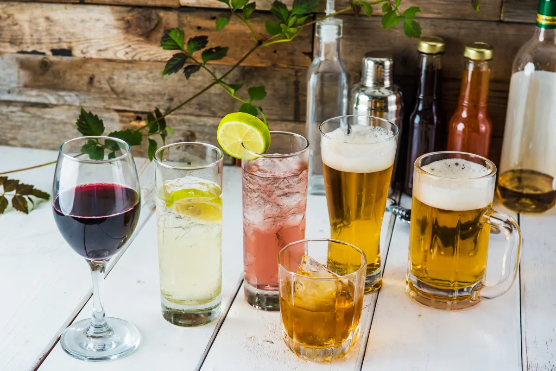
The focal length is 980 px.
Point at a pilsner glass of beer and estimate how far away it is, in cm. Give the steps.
Pixel: (358, 185)
Edge pixels: (356, 116), (366, 292)
Size in pixels = sqrt((366 - 356)^2 + (292 - 116)^2) = 176 px
Actual size ≈ 17.3 cm
Depth = focal length * actual size / size in pixels = 980 * 17.3 / 176 = 96.3 cm
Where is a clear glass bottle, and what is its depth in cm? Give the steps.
Pixel: (325, 91)
Edge pixels: (313, 192), (333, 1)
Size in pixels = sqrt((333 - 313)^2 + (192 - 1)^2) = 192 px
Actual size ≈ 23.1 cm
Depth = focal length * actual size / size in pixels = 980 * 23.1 / 192 = 117.9 cm
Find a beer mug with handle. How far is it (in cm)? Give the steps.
Pixel: (456, 231)
Edge pixels: (453, 151), (458, 308)
Size in pixels = sqrt((458 - 453)^2 + (308 - 151)^2) = 157 px
Actual size ≈ 15.1 cm
Depth = focal length * actual size / size in pixels = 980 * 15.1 / 157 = 94.3 cm
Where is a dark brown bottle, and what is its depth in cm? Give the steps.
Pixel: (427, 107)
Edge pixels: (410, 194), (434, 36)
Size in pixels = sqrt((434 - 410)^2 + (194 - 36)^2) = 160 px
Actual size ≈ 19.0 cm
Depth = focal length * actual size / size in pixels = 980 * 19.0 / 160 = 116.4 cm
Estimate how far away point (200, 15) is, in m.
1.229
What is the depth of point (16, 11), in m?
1.285
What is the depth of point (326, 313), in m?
0.862
